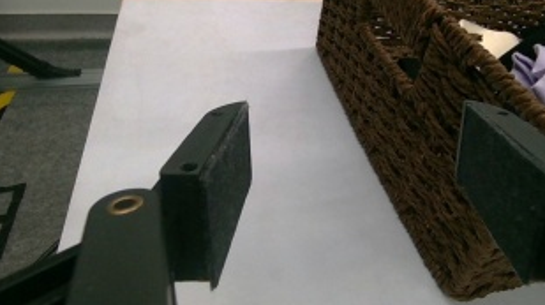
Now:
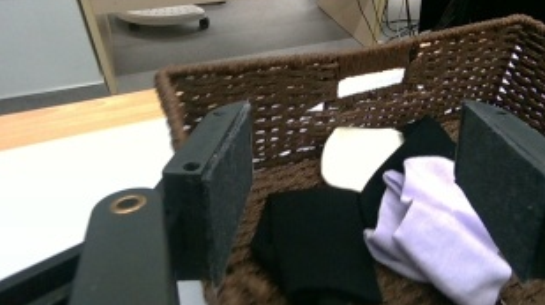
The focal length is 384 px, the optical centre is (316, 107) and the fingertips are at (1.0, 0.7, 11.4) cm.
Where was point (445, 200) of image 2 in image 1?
out of view
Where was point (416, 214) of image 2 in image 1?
out of view
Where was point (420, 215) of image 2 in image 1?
out of view
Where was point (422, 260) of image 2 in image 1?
out of view
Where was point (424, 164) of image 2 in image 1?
out of view
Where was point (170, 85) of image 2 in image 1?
out of view
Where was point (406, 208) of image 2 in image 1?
[539, 76]
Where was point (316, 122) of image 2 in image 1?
[446, 9]
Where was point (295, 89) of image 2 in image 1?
out of view
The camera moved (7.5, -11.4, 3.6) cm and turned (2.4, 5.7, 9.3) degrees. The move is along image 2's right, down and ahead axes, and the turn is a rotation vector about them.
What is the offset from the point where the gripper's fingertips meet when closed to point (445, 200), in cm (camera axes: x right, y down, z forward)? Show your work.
Same point in image 1: out of view, so can't triangulate
Depth by eye ≈ 29.8 cm
Right of the camera = (x - centre x) × depth / focal length = (445 - 316) × 29.8 / 384 = 10.0 cm
Down from the camera = (y - centre y) × depth / focal length = (200 - 107) × 29.8 / 384 = 7.2 cm
From the fingertips = (right, down, depth) - fingertips = (10.0, 7.2, 29.8) - (1.0, 0.7, 11.4) = (9.0, 6.5, 18.4) cm
Between the fingers? no
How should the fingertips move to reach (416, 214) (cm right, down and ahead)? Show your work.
Same point in image 1: out of view, so can't triangulate
Depth by eye ≈ 26.4 cm
Right of the camera = (x - centre x) × depth / focal length = (416 - 316) × 26.4 / 384 = 6.9 cm
Down from the camera = (y - centre y) × depth / focal length = (214 - 107) × 26.4 / 384 = 7.4 cm
From the fingertips = (right, down, depth) - fingertips = (6.9, 7.4, 26.4) - (1.0, 0.7, 11.4) = (5.9, 6.7, 15.0) cm
Between the fingers? no
